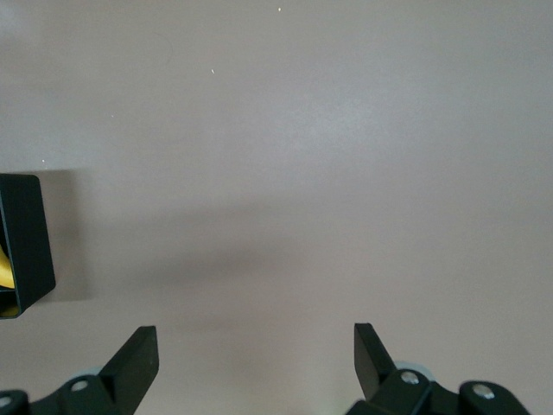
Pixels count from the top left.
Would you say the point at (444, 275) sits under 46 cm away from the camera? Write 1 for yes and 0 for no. 0
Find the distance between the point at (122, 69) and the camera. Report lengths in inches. 23.0 in or so.
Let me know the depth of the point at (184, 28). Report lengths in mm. I'd say 571 mm.
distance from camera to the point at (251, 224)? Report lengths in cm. Maybe 61.9 cm.
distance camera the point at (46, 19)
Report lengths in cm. The camera is 57.4 cm from the point at (46, 19).
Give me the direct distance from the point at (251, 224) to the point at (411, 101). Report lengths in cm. The distance is about 35.9 cm.
